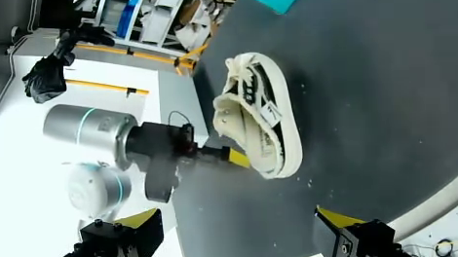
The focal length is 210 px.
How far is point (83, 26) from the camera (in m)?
1.439
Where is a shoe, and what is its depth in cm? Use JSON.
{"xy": [253, 114], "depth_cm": 30.1}
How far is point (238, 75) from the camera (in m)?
0.346
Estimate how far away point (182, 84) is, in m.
0.683
